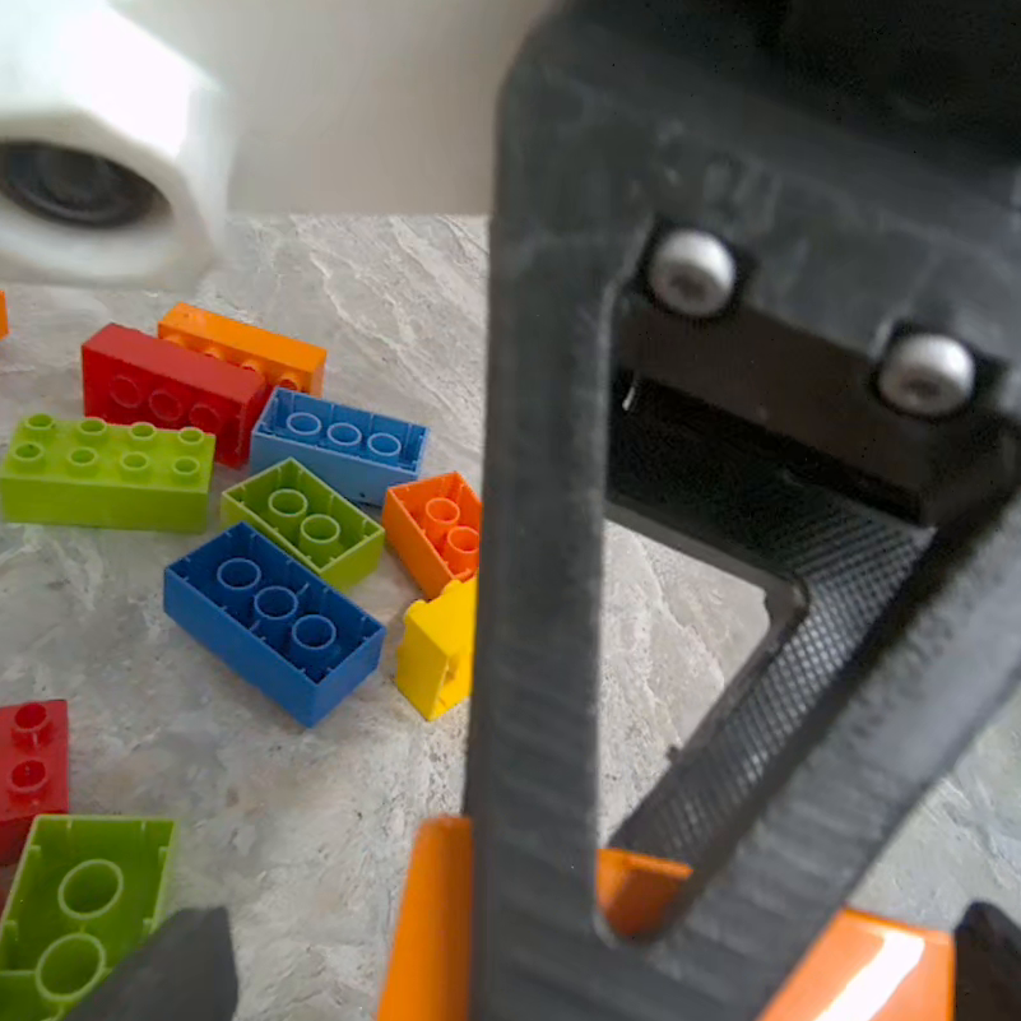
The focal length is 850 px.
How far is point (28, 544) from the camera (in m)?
0.28
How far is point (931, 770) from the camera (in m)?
0.07
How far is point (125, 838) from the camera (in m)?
0.21
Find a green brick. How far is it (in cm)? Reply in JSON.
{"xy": [82, 470], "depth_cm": 28.4}
